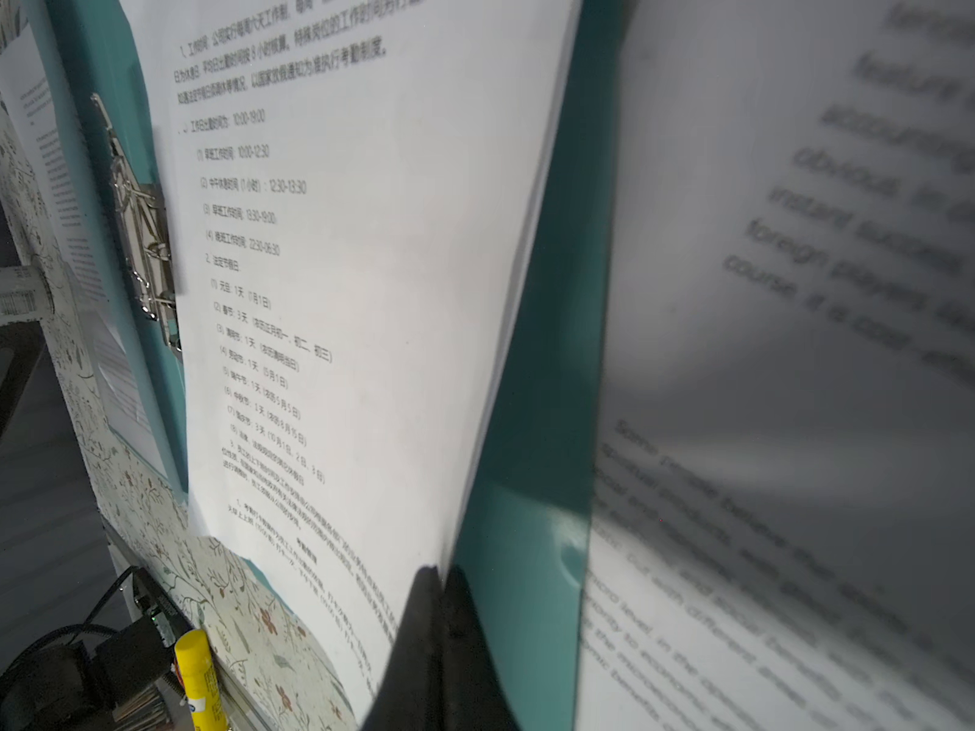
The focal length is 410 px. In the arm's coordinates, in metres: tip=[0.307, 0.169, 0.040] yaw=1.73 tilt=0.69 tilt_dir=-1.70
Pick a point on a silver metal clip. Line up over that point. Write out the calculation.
Silver metal clip: at (140, 209)
Spot straight below the gripper: (496, 527)
Gap right in the picture ≈ -0.173 m
Gap up in the picture ≈ 0.082 m
Picture right, in the arm's axes = (cos(yaw), sin(yaw)) = (cos(1.73), sin(1.73)) = (-0.159, 0.987)
Picture up, in the arm's axes = (-sin(yaw), cos(yaw)) = (-0.987, -0.159)
Move = gap right * picture right + gap up * picture up = -0.173 * (-0.159, 0.987) + 0.082 * (-0.987, -0.159) = (-0.053, -0.184) m
Target = tip + move = (0.307, 0.169) + (-0.053, -0.184) = (0.254, -0.015) m
Length of the move = sqrt((-0.053)^2 + (-0.184)^2) = 0.191 m
Already lined up (within 0.02 m)? 0.191 >= 0.02, so no
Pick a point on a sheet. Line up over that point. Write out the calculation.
Sheet: at (355, 125)
Spot straight below the gripper: (496, 527)
Gap right in the picture ≈ -0.036 m
Gap up in the picture ≈ 0.097 m
Picture right, in the arm's axes = (cos(yaw), sin(yaw)) = (cos(1.73), sin(1.73)) = (-0.159, 0.987)
Picture up, in the arm's axes = (-sin(yaw), cos(yaw)) = (-0.987, -0.159)
Move = gap right * picture right + gap up * picture up = -0.036 * (-0.159, 0.987) + 0.097 * (-0.987, -0.159) = (-0.090, -0.051) m
Target = tip + move = (0.307, 0.169) + (-0.090, -0.051) = (0.217, 0.118) m
Length of the move = sqrt((-0.090)^2 + (-0.051)^2) = 0.103 m
Already lined up (within 0.02 m)? 0.103 >= 0.02, so no
